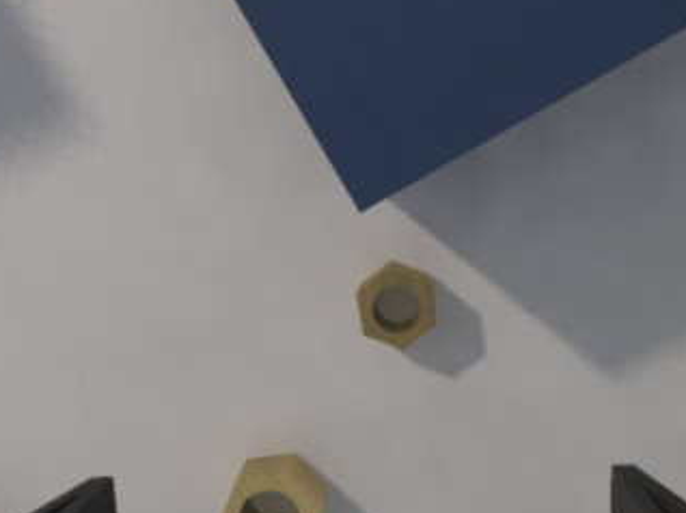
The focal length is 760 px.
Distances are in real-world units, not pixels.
The Euclidean distance from the spot at pixel (283, 458) to the spot at pixel (391, 341) measures 3.2 centimetres.
The photo places the spot at pixel (117, 382) at a depth of 14.4 centimetres.
The range from the camera to the spot at pixel (283, 458) is 14.1 centimetres.
Looking at the spot at pixel (61, 462) and the spot at pixel (671, 197), the one further back is the spot at pixel (61, 462).
The segment joining the spot at pixel (182, 335) and the spot at pixel (61, 462) has a length of 3.5 centimetres.
The photo places the spot at pixel (182, 335) at a depth of 14.1 centimetres.
Along the camera's viewing axis, the spot at pixel (391, 341) is 13.0 centimetres out.
Seen from the camera, the spot at pixel (50, 330) lies at a depth of 14.3 centimetres.
